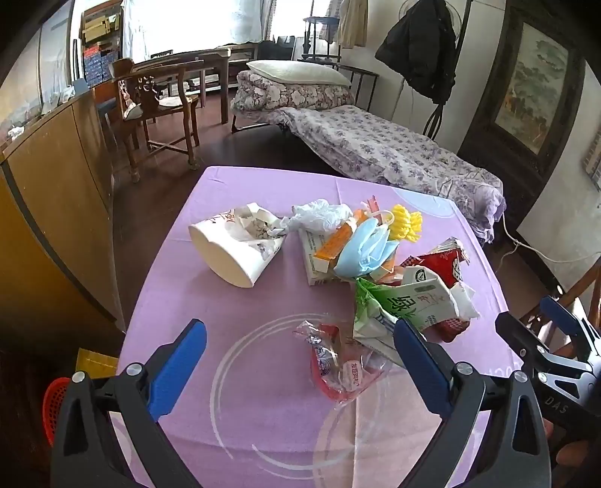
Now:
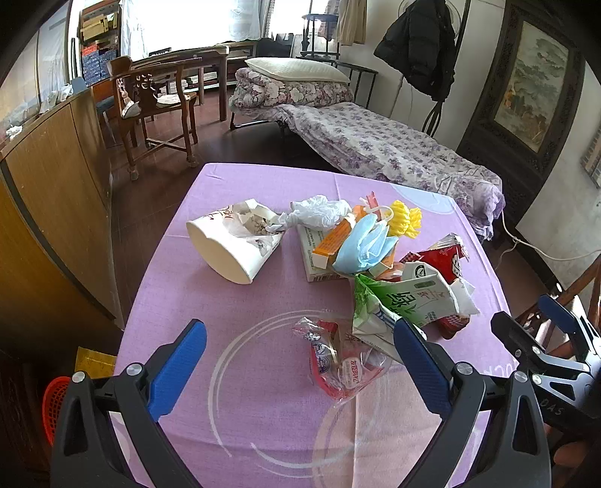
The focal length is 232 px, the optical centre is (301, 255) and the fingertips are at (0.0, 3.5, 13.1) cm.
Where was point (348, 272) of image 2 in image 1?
[349, 276]
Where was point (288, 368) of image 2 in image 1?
[290, 371]
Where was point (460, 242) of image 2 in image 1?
[461, 246]
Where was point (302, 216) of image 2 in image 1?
[304, 220]
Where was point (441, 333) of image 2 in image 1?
[441, 336]
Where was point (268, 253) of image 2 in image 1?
[269, 257]
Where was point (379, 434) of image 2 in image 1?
[379, 436]
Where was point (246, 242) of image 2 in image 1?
[247, 246]
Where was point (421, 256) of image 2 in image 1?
[421, 260]
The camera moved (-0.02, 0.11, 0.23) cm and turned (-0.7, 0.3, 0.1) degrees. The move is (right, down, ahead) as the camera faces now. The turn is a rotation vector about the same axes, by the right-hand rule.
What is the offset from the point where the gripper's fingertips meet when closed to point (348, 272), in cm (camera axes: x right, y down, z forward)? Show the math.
Match in image 1: (349, 276)
Lens distortion: small
Corrected for the turn = (349, 276) rotated by (0.7, -0.3, -0.1) degrees = (348, 273)
Shift in y = 273 − 272 = 1 px, too small to triangulate
Depth ≈ 19.8 cm
Right of the camera = (x − centre x) × depth ÷ focal length = (348 − 301) × 19.8 ÷ 232 = 4.0 cm
Down from the camera = (y − centre y) × depth ÷ focal length = (272 − 255) × 19.8 ÷ 232 = 1.5 cm
Offset = (right, down, depth) − fingertips = (4.0, 1.5, 19.8) − (0.0, 3.5, 13.1) = (4.0, -2.0, 6.7) cm
Between the fingers? no
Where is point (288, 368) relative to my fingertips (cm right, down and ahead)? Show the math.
Match in image 1: (290, 371)
Lens distortion: small
Corrected for the turn = (290, 371) rotated by (0.7, -0.3, -0.1) degrees = (289, 368)
Shift in x = 289 − 288 = 1 px, too small to triangulate
Depth ≈ 17.8 cm
Right of the camera ≈ -1.1 cm
Down from the camera ≈ 9.5 cm
Offset = (right, down, depth) − fingertips = (-1.1, 9.5, 17.8) − (0.0, 3.5, 13.1) = (-1.1, 6.0, 4.7) cm
Between the fingers? no
